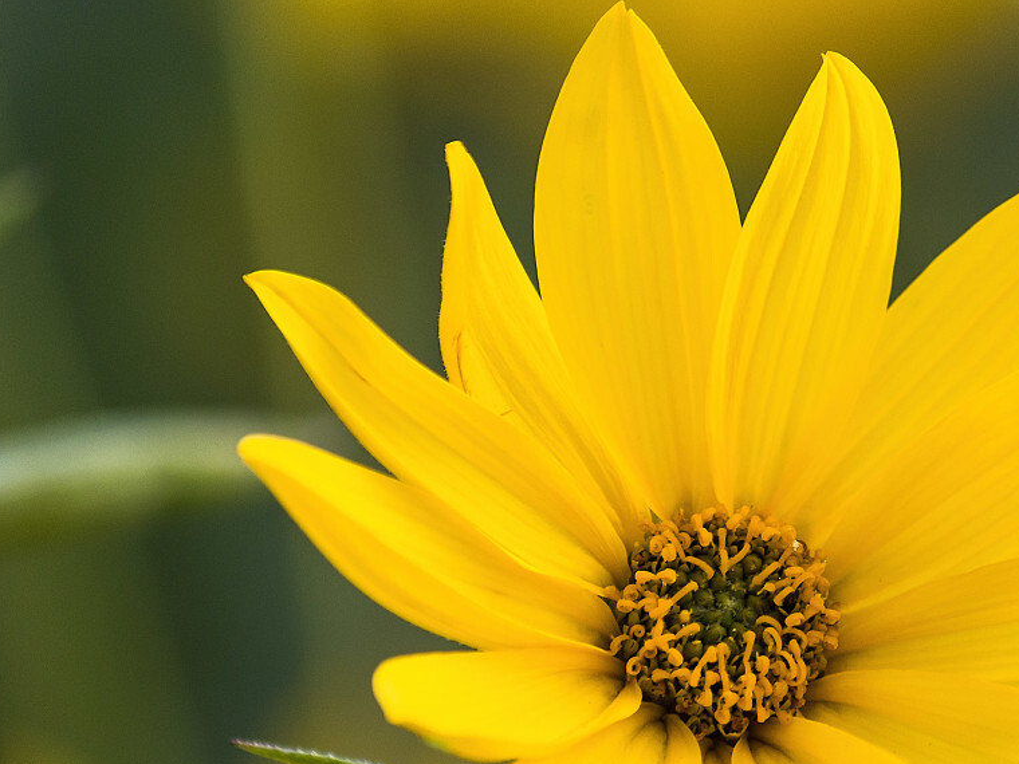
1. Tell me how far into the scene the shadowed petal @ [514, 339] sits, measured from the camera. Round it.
16 cm.
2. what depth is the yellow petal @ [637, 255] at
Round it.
16 cm.
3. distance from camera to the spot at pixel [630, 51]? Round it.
16 cm.
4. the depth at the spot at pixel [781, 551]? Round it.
17 cm.
